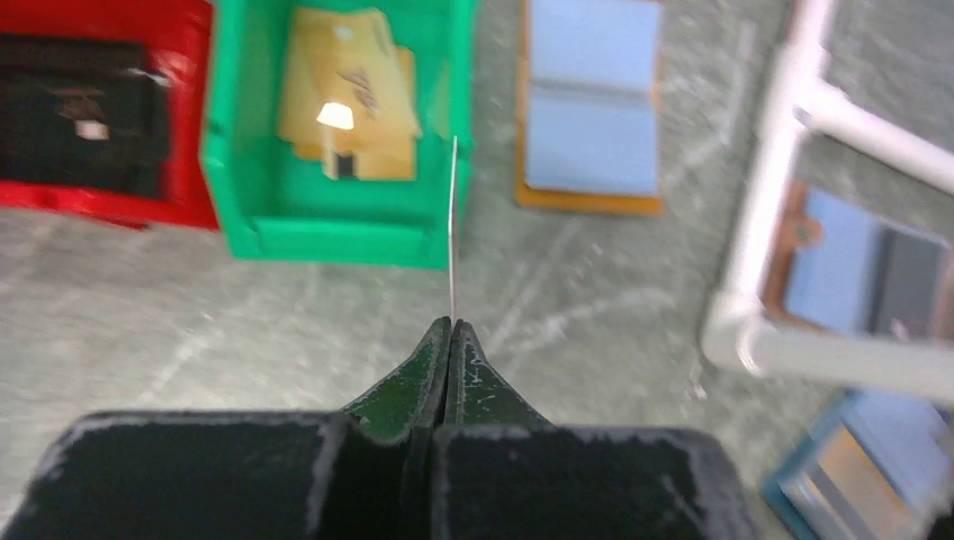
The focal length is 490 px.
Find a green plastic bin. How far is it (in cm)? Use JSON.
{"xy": [372, 233], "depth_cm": 26.2}
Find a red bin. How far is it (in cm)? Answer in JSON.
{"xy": [167, 25], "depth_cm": 25.9}
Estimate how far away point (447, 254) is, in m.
0.28
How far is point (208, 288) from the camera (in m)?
0.29
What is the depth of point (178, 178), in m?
0.25
